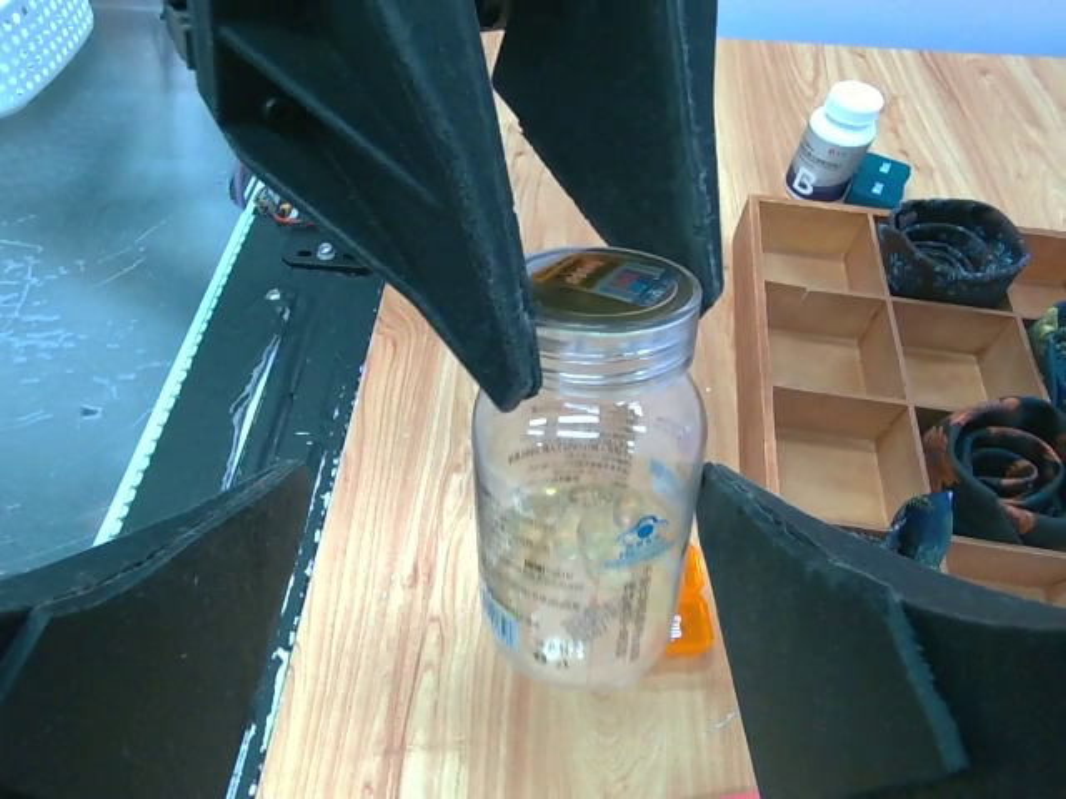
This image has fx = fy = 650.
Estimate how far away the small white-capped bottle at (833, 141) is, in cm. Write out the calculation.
Real size ≈ 4.9 cm
Edge pixels: (807, 128), (864, 156)
Size in the image = √((864 − 807)² + (156 − 128)²) = 64 px
Distance = focal length × real size / size in the image = 650 × 4.9 / 64 = 49.8 cm
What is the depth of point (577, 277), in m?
0.120
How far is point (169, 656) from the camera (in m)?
0.093
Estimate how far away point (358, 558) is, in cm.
37.2
